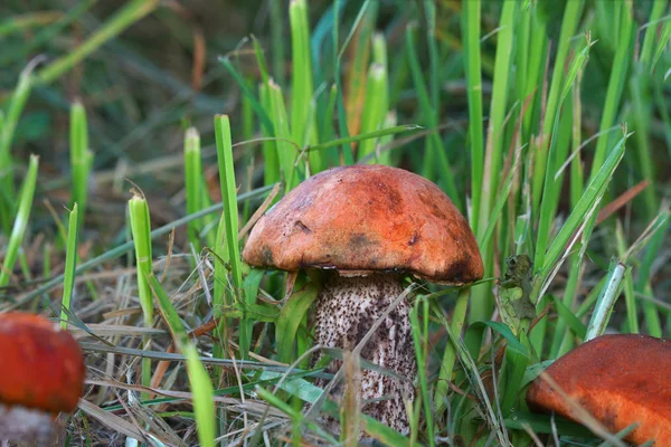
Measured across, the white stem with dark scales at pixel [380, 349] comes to 3.7 cm.
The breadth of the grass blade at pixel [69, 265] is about 0.4 cm.
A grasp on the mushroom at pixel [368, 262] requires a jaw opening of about 10.3 cm.
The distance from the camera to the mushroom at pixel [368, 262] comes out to 39.7 cm.
